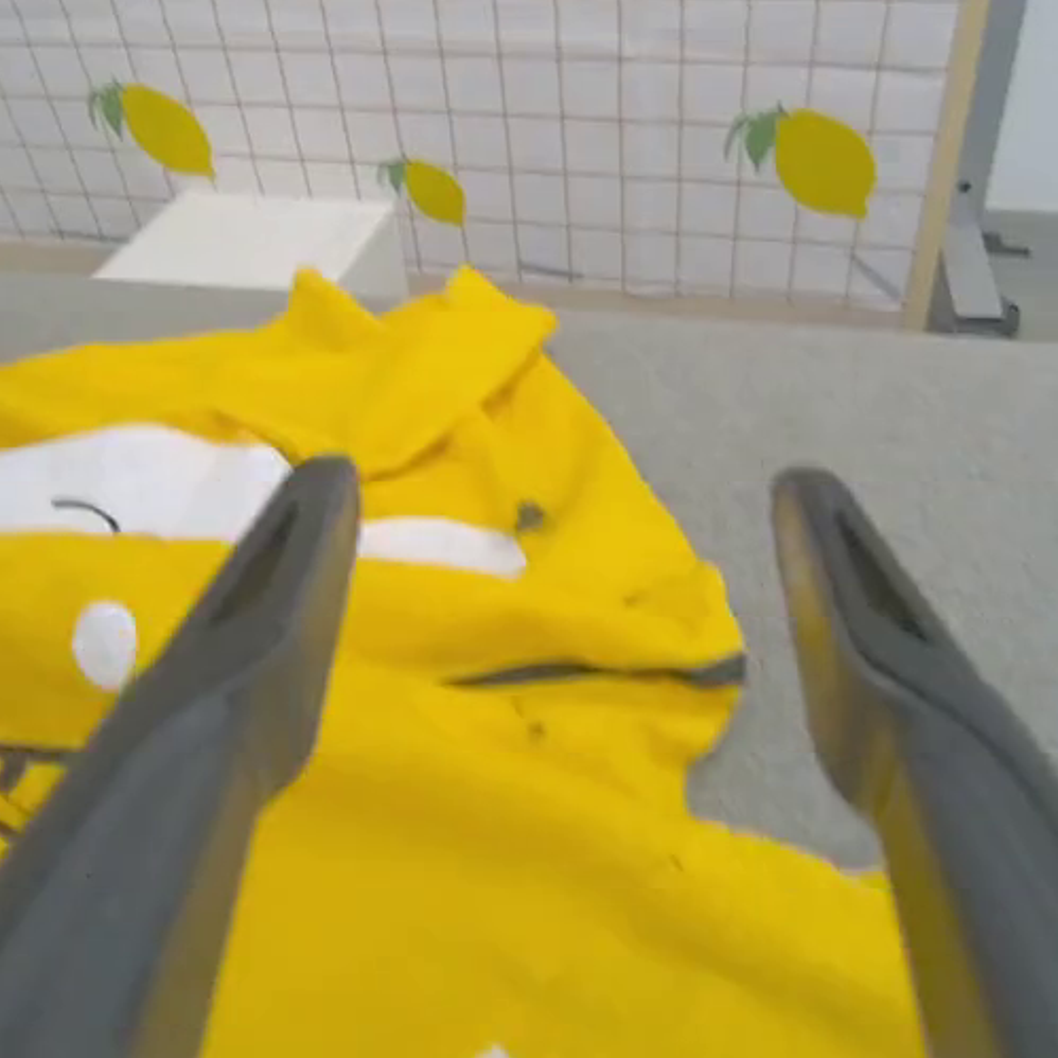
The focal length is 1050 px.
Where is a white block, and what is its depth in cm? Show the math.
Position in the image: (219, 240)
Opposite edges: (134, 236), (401, 252)
Apparent size = sqrt((401 - 134)^2 + (252 - 236)^2) = 267 px
True size ≈ 24.0 cm
Distance from the camera = focal length * true size / apparent size = 1050 * 24.0 / 267 = 94.4 cm
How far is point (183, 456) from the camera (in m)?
0.30
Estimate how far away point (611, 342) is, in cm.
38.6
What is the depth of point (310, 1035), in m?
0.19
